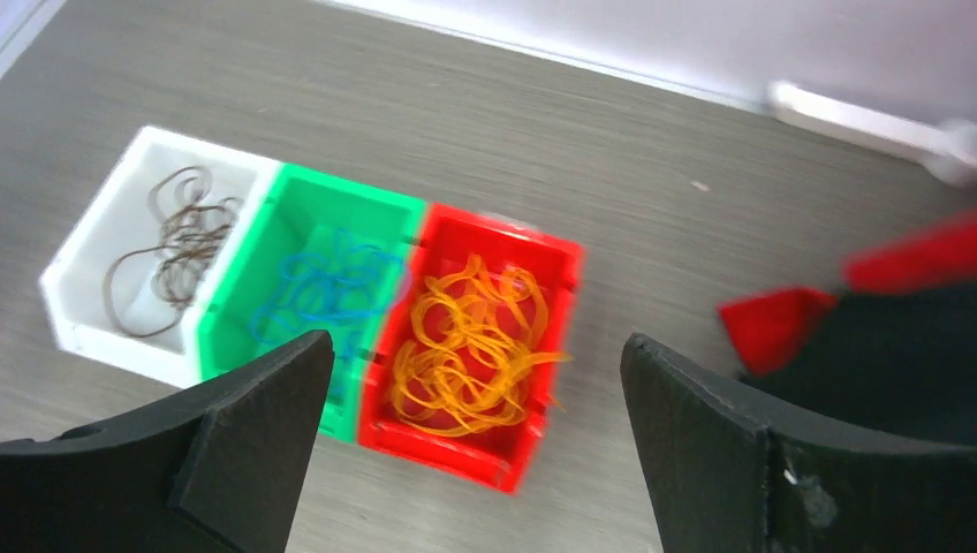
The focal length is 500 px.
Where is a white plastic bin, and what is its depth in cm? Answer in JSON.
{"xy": [116, 229], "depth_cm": 38.3}
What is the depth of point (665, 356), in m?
0.117
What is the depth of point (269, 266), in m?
0.388
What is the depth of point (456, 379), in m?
0.380
